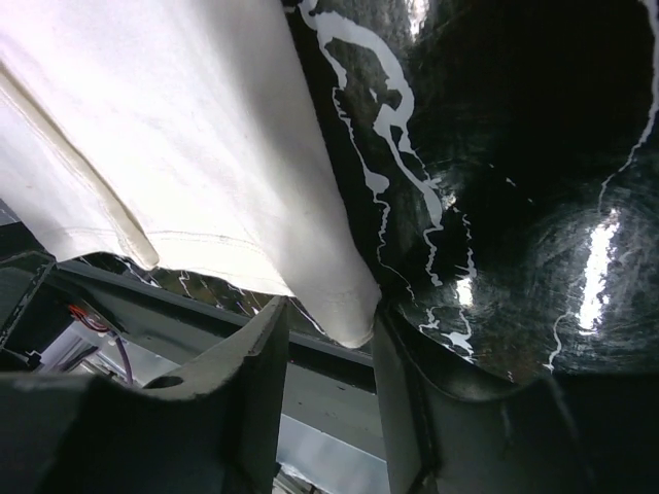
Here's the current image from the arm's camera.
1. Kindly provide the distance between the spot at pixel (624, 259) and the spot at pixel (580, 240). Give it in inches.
Estimated: 0.4 in.
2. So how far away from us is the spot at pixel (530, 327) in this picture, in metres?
Its depth is about 0.118 m.
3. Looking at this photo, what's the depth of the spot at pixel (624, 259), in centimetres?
I'd say 8.6 cm.
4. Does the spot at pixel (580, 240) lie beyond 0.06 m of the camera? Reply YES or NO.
YES
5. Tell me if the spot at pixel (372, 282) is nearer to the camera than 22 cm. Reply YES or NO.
YES
